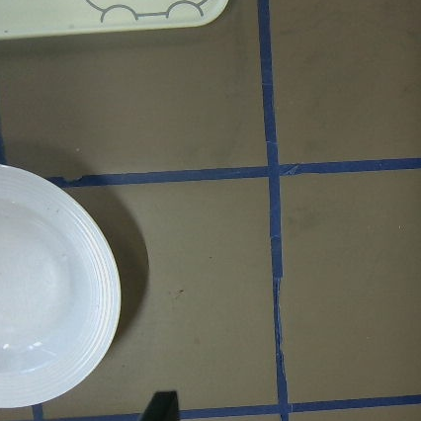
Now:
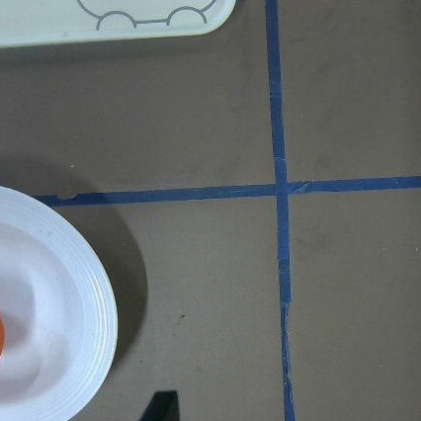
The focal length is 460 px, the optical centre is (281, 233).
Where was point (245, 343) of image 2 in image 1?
[240, 316]
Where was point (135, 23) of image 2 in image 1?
[137, 15]
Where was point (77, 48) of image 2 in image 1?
[82, 39]
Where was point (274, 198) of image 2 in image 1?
[266, 179]
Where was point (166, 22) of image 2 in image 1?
[165, 15]
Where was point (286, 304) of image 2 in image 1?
[277, 279]
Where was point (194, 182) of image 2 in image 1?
[191, 164]
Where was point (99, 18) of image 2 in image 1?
[103, 11]
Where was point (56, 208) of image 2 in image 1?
[63, 188]
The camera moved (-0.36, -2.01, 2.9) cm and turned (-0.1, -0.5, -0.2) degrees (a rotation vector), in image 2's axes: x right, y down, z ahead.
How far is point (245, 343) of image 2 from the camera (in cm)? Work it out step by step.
Same point in image 1: (240, 316)
Lens distortion: small
Corrected for the turn = (240, 316) rotated by (0.1, 0.5, 0.2) degrees = (244, 315)
Parallax in y = 315 − 343 = -28 px
Pixels from centre = 315 − 233 = 82 px
Depth = (focal length × move down − pixels from centre × move ahead) ÷ parallax = (460 × (-2.01) − 82 × 2.9) ÷ (-28) = (-924.6 − 237.8) ÷ (-28) = -1162.4 ÷ (-28) = 41.5 cm
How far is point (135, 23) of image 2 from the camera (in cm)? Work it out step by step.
Same point in image 1: (137, 15)
Lens distortion: small
Corrected for the turn = (137, 15) rotated by (0.1, 0.5, 0.2) degrees = (142, 14)
Parallax in y = 14 − 23 = -9 px, too small to triangulate
Estimated depth ≈ 36.6 cm
